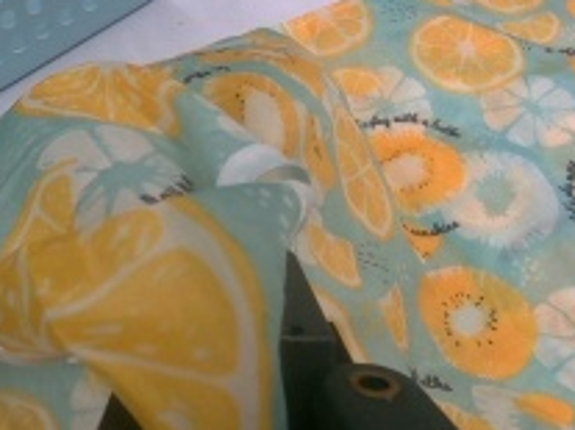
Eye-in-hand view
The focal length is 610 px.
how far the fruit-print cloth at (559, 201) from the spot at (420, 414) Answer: approx. 220 millimetres
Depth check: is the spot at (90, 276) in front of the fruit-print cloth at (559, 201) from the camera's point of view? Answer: yep
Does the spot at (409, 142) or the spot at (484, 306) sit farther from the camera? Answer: the spot at (409, 142)
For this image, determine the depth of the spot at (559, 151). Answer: approx. 280 millimetres
